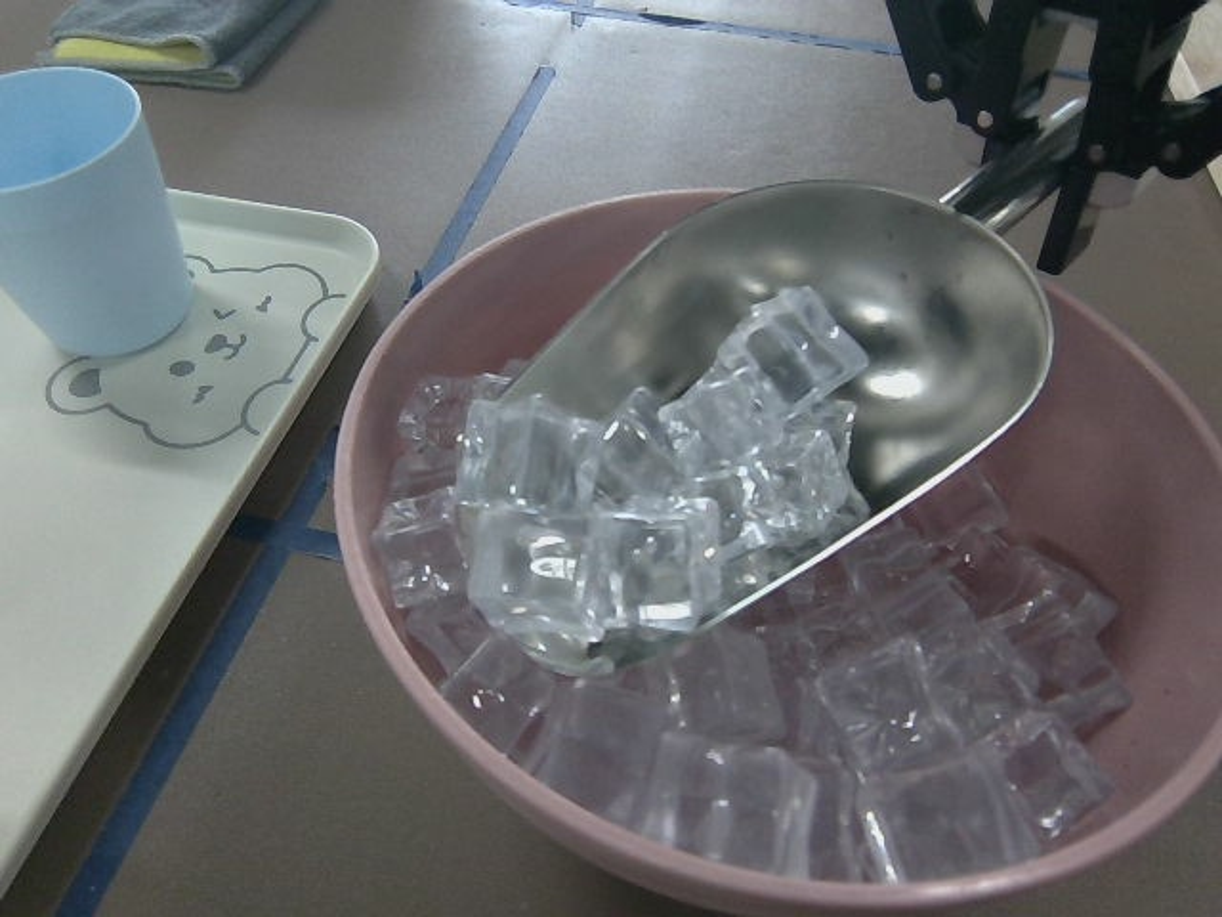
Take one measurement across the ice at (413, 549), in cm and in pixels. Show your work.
True span ~ 1.7 cm
Endpoints: (382, 558), (456, 539)
Span in pixels = sqrt((456 - 382)**2 + (558 - 539)**2) = 76 px
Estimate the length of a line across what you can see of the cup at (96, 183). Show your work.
True span ~ 10.3 cm
Endpoints: (96, 71), (96, 356)
Span in pixels = 356 - 71 = 285 px
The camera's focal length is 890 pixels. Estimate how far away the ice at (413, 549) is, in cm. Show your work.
Depth = focal length * true span / span in pixels = 890 * 1.7 / 76 = 19.9 cm
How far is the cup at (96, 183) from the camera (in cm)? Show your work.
Depth = focal length * true span / span in pixels = 890 * 10.3 / 285 = 32.2 cm
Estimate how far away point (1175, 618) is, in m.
0.207
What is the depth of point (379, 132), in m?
0.451
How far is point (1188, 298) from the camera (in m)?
0.379
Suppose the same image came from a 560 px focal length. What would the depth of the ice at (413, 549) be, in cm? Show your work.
Depth = focal length * true span / span in pixels = 560 * 1.7 / 76 = 12.5 cm
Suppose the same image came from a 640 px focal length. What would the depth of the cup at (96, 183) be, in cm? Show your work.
Depth = focal length * true span / span in pixels = 640 * 10.3 / 285 = 23.1 cm
